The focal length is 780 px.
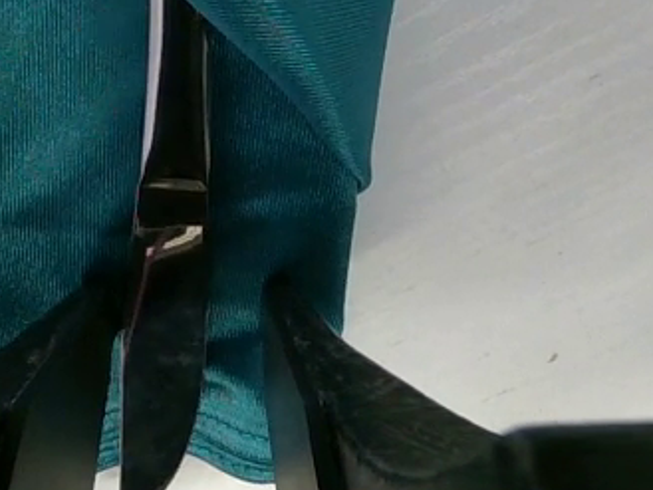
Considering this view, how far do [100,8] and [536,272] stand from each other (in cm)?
10.3

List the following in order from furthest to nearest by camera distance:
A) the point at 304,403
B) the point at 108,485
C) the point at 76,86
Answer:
the point at 108,485 > the point at 76,86 > the point at 304,403

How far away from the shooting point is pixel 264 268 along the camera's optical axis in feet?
0.489

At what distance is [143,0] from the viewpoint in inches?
4.62

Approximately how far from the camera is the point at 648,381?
0.198 metres

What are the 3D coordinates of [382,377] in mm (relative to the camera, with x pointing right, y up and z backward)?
(6, -16, -97)

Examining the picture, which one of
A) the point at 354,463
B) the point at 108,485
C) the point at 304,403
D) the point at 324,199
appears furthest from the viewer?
the point at 108,485

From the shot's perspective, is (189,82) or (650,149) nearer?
(189,82)

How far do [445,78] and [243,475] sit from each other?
97 millimetres

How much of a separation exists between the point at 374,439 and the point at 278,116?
7.0 centimetres

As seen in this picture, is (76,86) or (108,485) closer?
(76,86)

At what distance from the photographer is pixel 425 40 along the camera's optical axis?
0.132m

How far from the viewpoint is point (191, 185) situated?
0.431ft

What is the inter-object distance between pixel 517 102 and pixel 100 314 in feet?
0.271

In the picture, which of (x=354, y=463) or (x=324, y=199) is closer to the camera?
(x=354, y=463)

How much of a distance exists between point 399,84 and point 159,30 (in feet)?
0.139

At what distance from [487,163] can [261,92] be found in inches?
1.84

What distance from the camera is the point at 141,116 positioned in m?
0.129

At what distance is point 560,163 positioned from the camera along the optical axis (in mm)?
153

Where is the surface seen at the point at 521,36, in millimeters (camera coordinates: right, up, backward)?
(32, 35, -135)

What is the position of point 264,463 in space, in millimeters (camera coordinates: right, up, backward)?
(-14, -48, -173)

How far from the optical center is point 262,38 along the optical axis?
0.118 m

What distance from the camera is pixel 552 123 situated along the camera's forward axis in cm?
14.7
